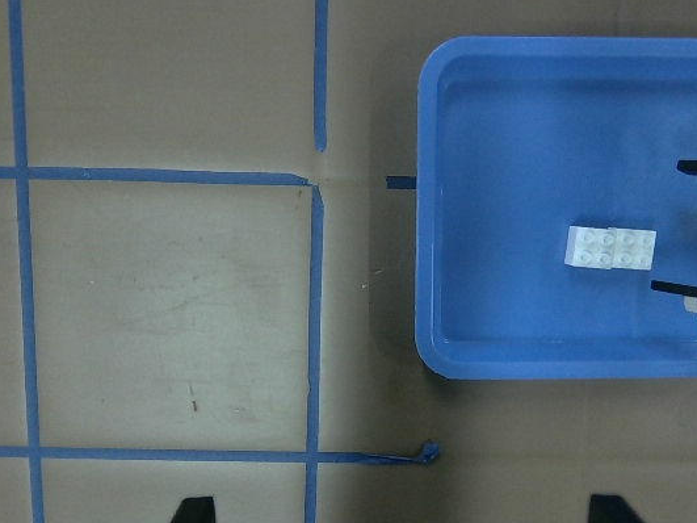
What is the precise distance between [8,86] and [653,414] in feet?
1.991

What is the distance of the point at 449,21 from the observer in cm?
49.1

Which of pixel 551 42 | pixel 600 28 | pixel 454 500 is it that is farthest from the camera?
pixel 454 500

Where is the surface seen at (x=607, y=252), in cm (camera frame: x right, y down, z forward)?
(20.9, -0.7, 49.1)

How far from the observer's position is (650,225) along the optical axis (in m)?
0.508

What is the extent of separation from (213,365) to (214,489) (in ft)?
0.370

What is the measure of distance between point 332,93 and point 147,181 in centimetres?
16.7

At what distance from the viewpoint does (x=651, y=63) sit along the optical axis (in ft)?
1.558

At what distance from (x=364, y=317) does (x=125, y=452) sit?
241 mm

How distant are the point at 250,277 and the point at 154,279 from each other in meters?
0.080

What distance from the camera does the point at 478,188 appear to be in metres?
0.504

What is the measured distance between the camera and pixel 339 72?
1.625 feet

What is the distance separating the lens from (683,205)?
50.6 centimetres

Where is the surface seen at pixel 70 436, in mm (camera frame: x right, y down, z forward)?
(-242, 153, 528)

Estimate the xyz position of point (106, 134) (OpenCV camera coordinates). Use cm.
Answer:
(-19.6, -10.2, 50.0)

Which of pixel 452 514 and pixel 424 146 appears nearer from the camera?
pixel 424 146

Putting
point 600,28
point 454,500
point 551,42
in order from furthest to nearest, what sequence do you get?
point 454,500 > point 600,28 > point 551,42

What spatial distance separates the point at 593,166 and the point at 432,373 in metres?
0.219

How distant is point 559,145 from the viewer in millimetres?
500

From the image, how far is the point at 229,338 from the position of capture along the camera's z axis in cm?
51.9

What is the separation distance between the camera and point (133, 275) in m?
0.513

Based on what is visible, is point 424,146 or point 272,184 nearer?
point 424,146
